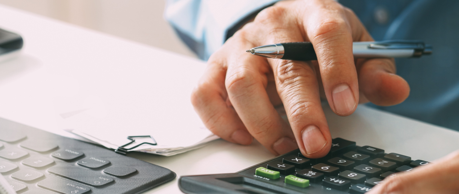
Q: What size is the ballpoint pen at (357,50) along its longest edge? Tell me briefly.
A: It comes to about 0.138 m.
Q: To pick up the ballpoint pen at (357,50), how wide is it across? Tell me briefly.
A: Roughly 0.010 m.
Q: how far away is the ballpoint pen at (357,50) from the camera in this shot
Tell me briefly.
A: The ballpoint pen at (357,50) sits about 0.402 m away.
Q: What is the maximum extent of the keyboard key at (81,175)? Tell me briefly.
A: close to 0.037 m
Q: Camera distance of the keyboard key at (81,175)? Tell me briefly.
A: Looks like 0.310 m.
